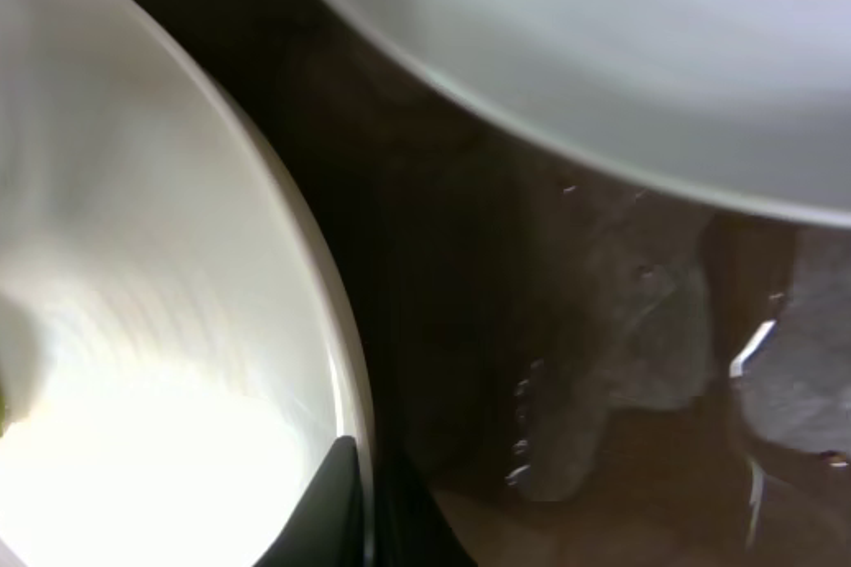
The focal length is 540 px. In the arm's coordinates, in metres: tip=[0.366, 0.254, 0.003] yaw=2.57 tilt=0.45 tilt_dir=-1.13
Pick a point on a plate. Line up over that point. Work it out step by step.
Plate: at (137, 268)
Spot straight below the gripper: (389, 434)
Error right in the picture ≈ -0.056 m
Error up in the picture ≈ 0.030 m
Picture right, in the arm's axes = (cos(yaw), sin(yaw)) = (cos(2.57), sin(2.57)) = (-0.841, 0.541)
Picture up, in the arm's axes = (-sin(yaw), cos(yaw)) = (-0.541, -0.841)
Move = error right · picture right + error up · picture up = -0.056 · (-0.841, 0.541) + 0.030 · (-0.541, -0.841) = (0.031, -0.056) m
New position = tip + move = (0.366, 0.254) + (0.031, -0.056) = (0.397, 0.198) m
Distance to move = √(0.031² + (-0.056)²) = 0.064 m
Lined up to begin with (within 0.02 m)? 0.064 ≥ 0.02, so no
